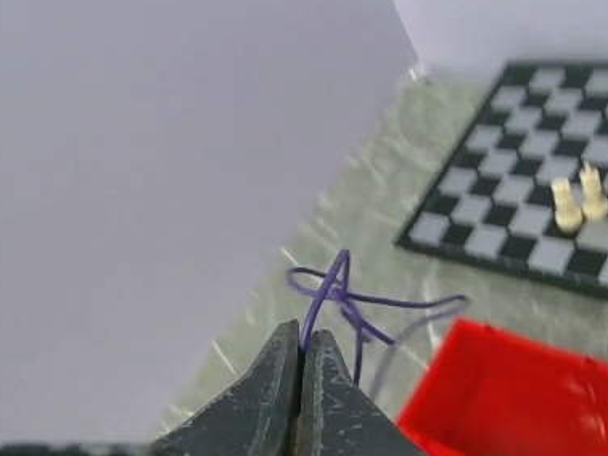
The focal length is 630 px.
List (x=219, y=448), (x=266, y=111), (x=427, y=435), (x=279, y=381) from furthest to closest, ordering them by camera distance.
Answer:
(x=266, y=111)
(x=427, y=435)
(x=279, y=381)
(x=219, y=448)

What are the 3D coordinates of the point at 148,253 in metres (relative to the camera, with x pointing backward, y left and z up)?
(-0.701, 0.170, -0.029)

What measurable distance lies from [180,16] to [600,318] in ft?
1.679

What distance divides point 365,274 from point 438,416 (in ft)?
0.756

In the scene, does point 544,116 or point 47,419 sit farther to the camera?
point 544,116

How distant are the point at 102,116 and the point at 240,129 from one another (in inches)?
6.75

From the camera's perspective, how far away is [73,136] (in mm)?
616

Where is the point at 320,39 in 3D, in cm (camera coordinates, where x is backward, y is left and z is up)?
(-80.9, -2.2, 23.6)

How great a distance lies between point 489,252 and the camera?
64.7 cm

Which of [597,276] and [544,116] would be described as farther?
[544,116]

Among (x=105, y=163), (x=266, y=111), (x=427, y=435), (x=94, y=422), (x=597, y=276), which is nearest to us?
(x=427, y=435)

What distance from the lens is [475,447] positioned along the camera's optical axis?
544 millimetres

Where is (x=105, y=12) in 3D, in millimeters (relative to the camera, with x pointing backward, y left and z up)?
(-613, 187, 202)

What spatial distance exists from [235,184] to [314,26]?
0.728 ft

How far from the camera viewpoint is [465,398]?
565 mm

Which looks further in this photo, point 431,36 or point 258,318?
point 431,36

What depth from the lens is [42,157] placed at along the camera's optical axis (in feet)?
1.972

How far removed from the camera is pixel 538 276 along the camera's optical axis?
60.5 cm

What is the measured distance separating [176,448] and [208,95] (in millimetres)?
663

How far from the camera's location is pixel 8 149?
1.897ft

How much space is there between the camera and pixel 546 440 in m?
0.518

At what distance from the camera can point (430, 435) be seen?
53.4 cm

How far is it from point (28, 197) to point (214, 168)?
21.2cm
